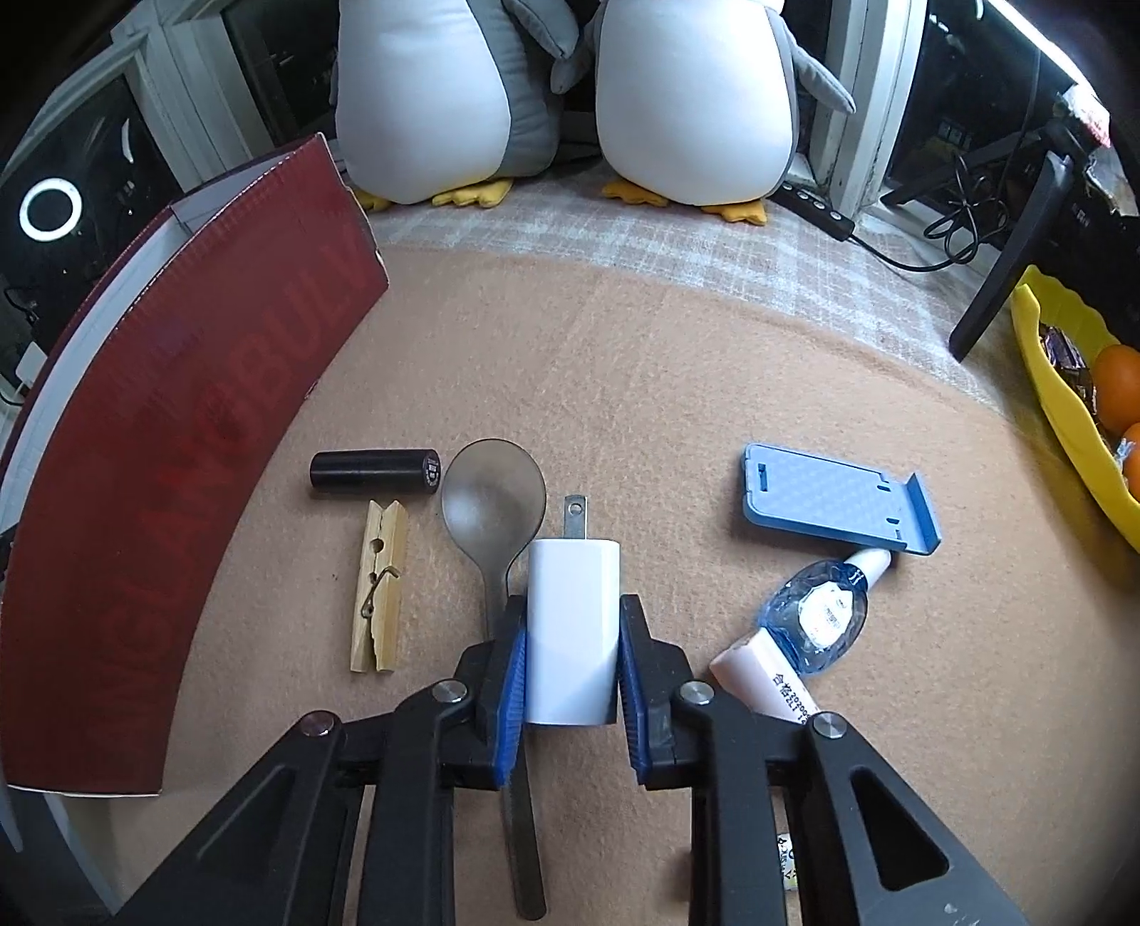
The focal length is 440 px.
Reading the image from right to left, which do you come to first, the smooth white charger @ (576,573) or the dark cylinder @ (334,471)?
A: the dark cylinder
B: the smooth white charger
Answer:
B
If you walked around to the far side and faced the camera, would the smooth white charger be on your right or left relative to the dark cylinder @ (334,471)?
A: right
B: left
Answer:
B
